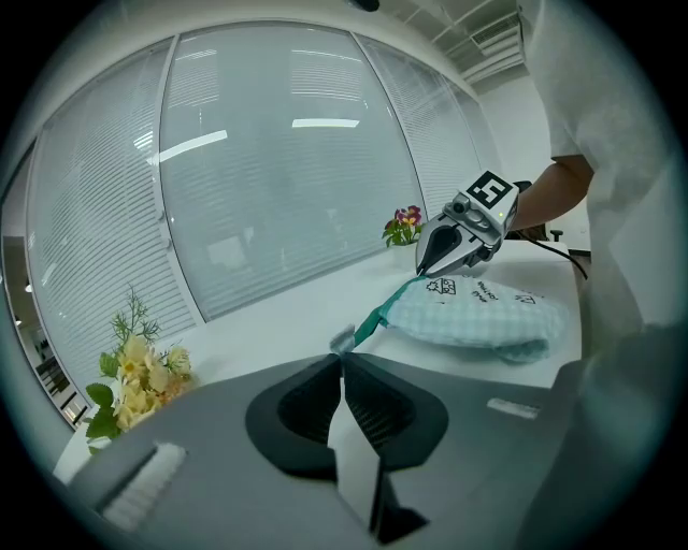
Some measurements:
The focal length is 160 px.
Operator: Let me know the depth of the spot at pixel (372, 141). Answer in centimetres. Answer in a sentence.
Robot: The depth is 61 centimetres.
Operator: The spot at pixel (253, 319) or the spot at pixel (304, 231), which one's closer? Answer in a sentence.
Robot: The spot at pixel (253, 319) is closest.
Operator: What's the range from the camera to the spot at pixel (297, 192)? Answer in centimetres. Answer in a sentence.
Robot: That's 52 centimetres.
Operator: If I drew a straight line from the spot at pixel (253, 319) to the spot at pixel (461, 243), how long would it be? Answer in centimetres. Tell me briefly.
Robot: About 46 centimetres.
